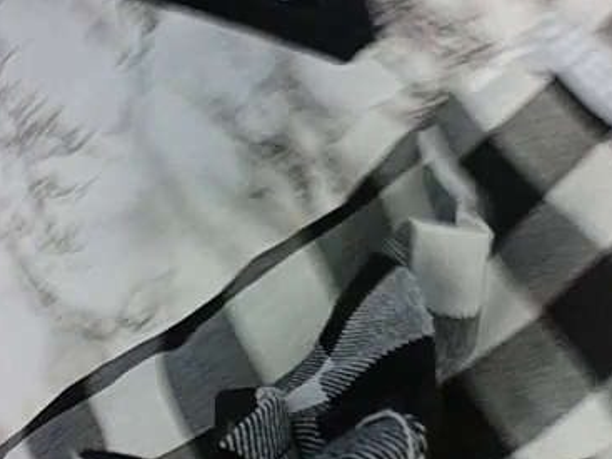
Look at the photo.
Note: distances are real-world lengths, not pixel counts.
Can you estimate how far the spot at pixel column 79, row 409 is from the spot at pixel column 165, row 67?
~7.0 in
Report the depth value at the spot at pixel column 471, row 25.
~10.6 in
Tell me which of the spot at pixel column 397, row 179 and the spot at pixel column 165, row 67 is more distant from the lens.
the spot at pixel column 165, row 67
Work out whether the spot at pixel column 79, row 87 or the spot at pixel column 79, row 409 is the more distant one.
the spot at pixel column 79, row 87
